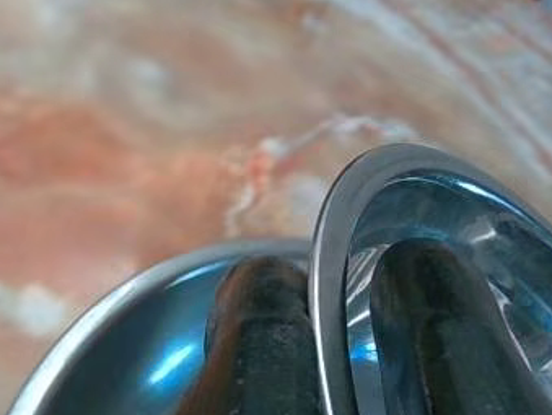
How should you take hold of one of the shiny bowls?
Pinch it gently but firmly by the rim, since smooth metal can slip.
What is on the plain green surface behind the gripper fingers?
The surface isn't plain green; it's marbled orange-pink and grey.
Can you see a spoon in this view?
No, there's no spoon in view.
distance from camera to the spot at pixel (157, 64)? Give it in inches. Answer in a sentence.
I'd say 11.3 in.
Give me the direct distance from the outer bowl near (72, 353) to the spot at pixel (352, 69). Give it in inches. Tell me briefly.
10.6 in
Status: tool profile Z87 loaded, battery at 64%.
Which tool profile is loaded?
Z87
